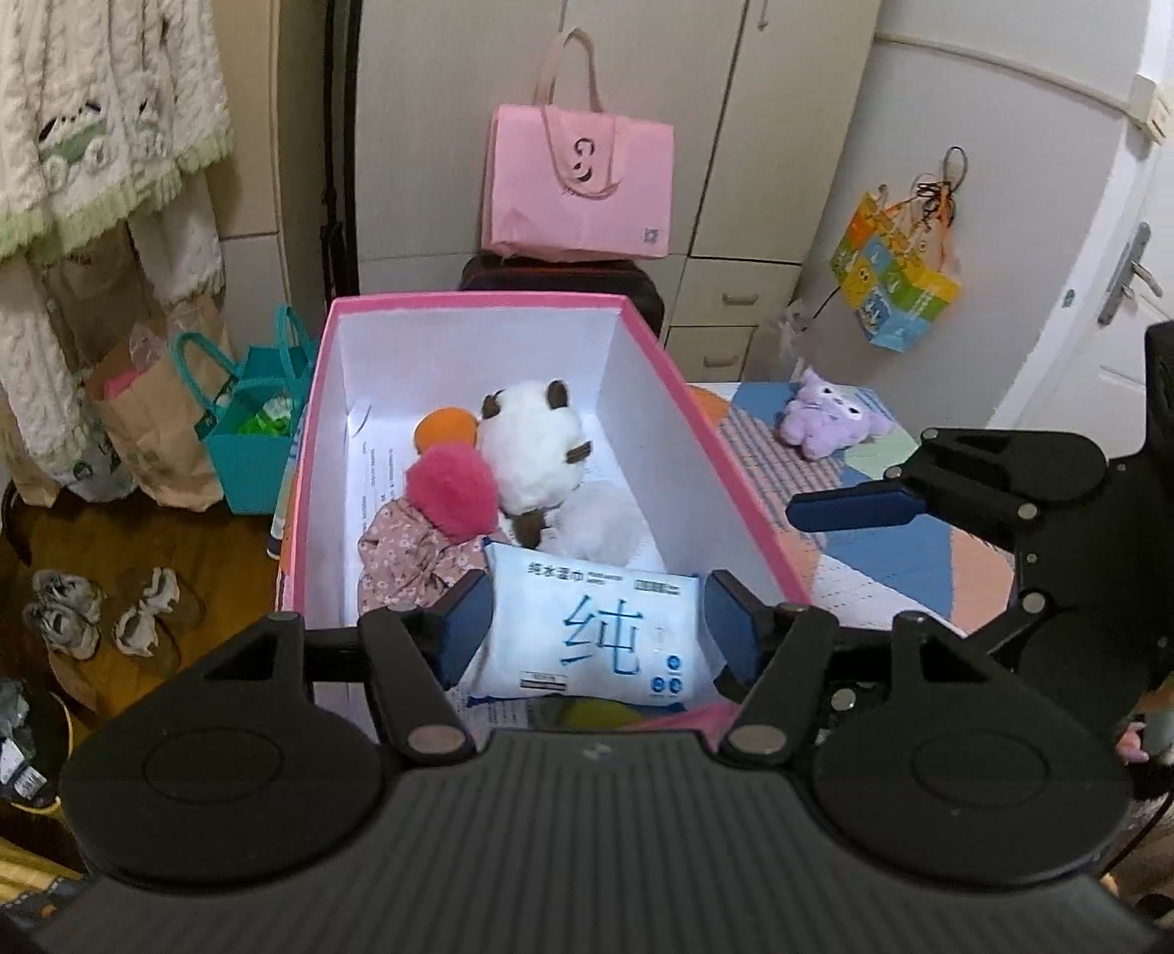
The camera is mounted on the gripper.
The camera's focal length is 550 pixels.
Input: Any idea how wide the pink pompom is in inches? Round it. Leave out the unit.
Output: 2
Input: Now determine: the pink paper bag at (577, 187) or the purple plush, which is farther from the camera?
Output: pink paper bag
Input: Give the depth of the orange ball relative to the camera. Measure in inches. Round it. Leave out the unit.
Output: 14
